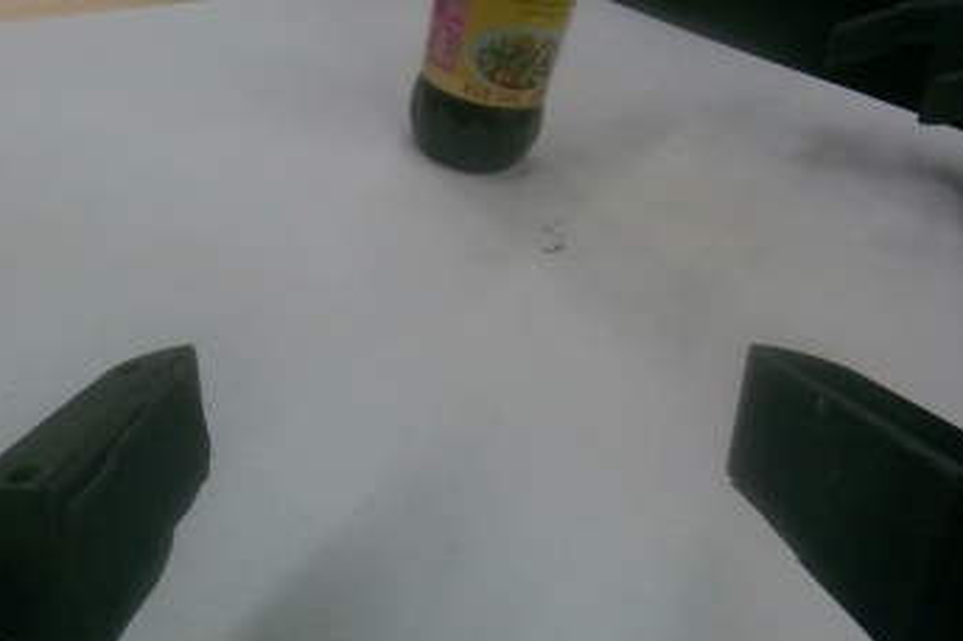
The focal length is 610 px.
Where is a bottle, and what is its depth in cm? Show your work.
Pixel: (494, 46)
Edge pixels: (423, 62), (545, 92)
Size in pixels = √((545 - 423)² + (92 - 62)²) = 126 px
Actual size ≈ 5.7 cm
Distance = focal length · actual size / size in pixels = 610 · 5.7 / 126 = 27.6 cm
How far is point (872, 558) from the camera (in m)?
0.070
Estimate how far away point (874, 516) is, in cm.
7.0
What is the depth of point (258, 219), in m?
0.241
